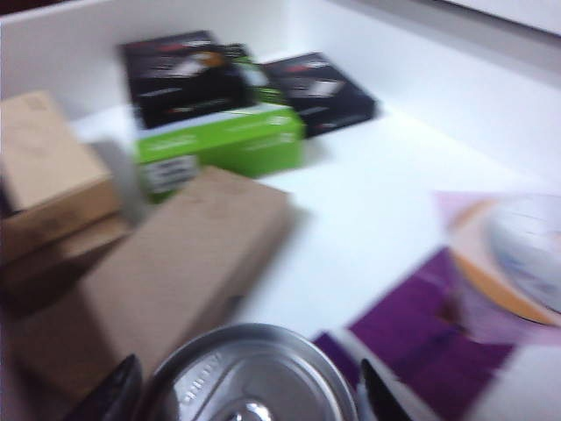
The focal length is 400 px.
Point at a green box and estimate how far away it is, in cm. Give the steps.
Pixel: (254, 140)
Endpoints: (139, 167), (302, 126)
Size in the image = √((302 - 139)² + (167 - 126)²) = 168 px
Real size ≈ 13.7 cm
Depth = focal length × real size / size in the image = 400 × 13.7 / 168 = 32.6 cm
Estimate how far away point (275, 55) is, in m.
0.513
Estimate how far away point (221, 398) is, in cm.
11.4
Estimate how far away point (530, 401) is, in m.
0.225
